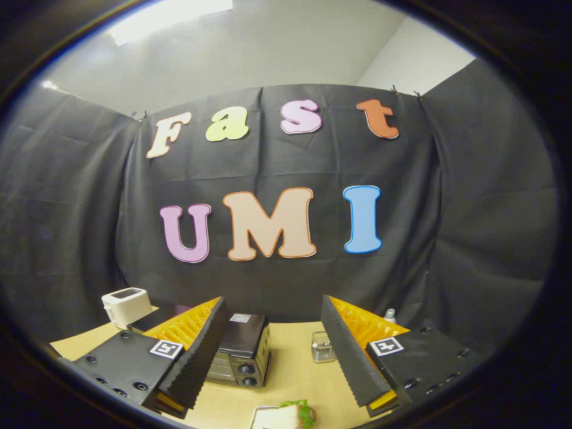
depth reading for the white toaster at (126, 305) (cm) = 49.0
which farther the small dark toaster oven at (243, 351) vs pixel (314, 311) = pixel (314, 311)
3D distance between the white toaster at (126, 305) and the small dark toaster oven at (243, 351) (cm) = 58.6
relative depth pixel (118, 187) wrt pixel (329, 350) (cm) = 42.3
